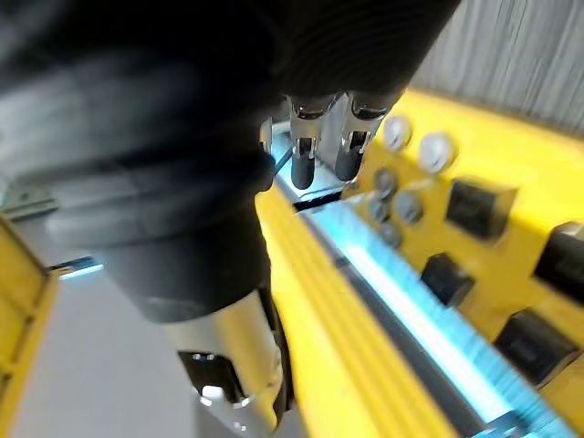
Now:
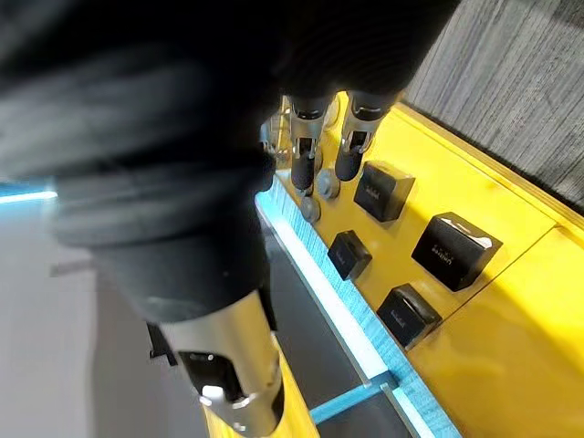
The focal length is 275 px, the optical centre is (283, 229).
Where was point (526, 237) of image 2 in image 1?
out of view
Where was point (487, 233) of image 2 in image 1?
out of view
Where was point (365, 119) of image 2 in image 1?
on the gripper
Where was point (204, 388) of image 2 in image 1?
on the gripper
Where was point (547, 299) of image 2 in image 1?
out of view
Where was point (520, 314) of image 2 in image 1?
out of view
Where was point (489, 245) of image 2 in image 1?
out of view
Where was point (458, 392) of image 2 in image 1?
out of view
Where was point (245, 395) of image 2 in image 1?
on the gripper
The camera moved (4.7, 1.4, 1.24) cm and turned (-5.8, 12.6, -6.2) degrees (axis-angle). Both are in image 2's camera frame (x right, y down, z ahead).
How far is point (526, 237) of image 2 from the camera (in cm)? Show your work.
In image 1: out of view, so can't triangulate
Depth by eye ≈ 38.2 cm
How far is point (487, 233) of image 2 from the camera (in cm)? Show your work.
In image 1: out of view, so can't triangulate
Depth by eye ≈ 42.4 cm
